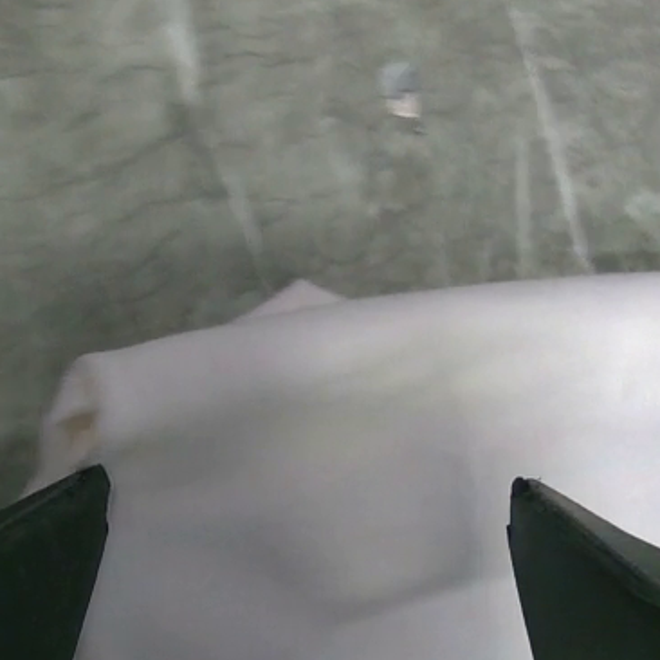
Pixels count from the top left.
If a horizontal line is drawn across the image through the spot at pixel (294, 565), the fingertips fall above it.
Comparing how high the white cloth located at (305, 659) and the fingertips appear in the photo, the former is lower.
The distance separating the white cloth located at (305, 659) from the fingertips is 1.7 inches.
